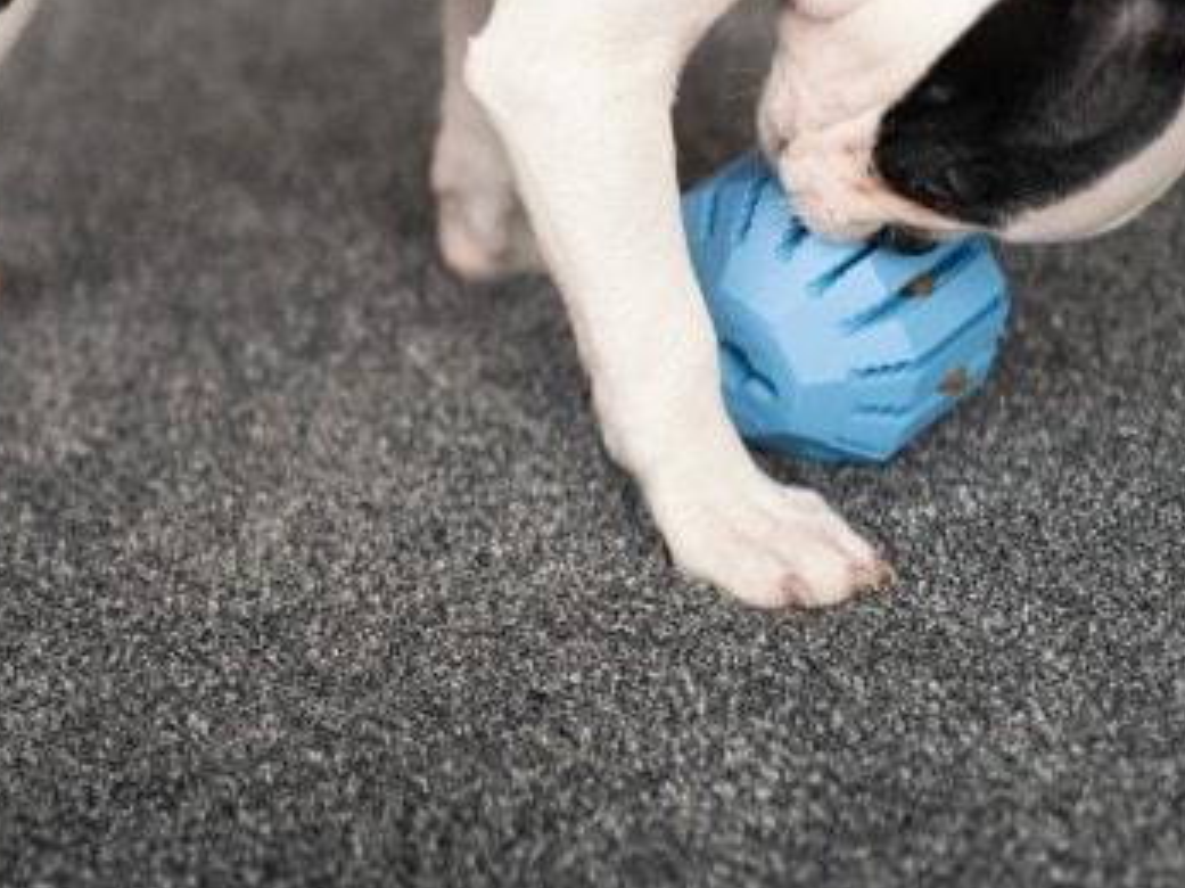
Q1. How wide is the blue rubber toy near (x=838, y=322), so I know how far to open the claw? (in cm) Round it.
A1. 8 centimetres

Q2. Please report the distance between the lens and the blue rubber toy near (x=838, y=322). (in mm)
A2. 758 millimetres

